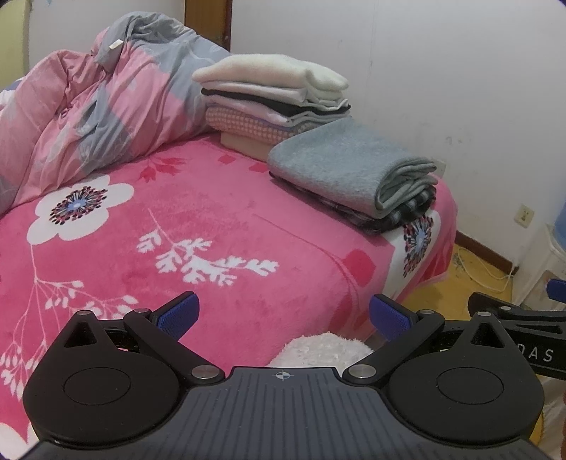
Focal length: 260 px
camera depth of the spot at pixel (459, 81) (inches): 34.1
dist the spot at pixel (459, 81) to the spot at pixel (419, 363) (inches): 52.4
camera range to the spot at pixel (200, 324) (inches): 9.2
the spot at pixel (419, 363) camera depth (inches): 2.3
the spot at pixel (469, 261) or the spot at pixel (193, 249) farther away: spot at pixel (469, 261)
nearest pick (the spot at pixel (436, 333), the spot at pixel (410, 87)): spot at pixel (436, 333)
direct distance the spot at pixel (469, 261)–the spot at pixel (436, 333) (inches): 52.4
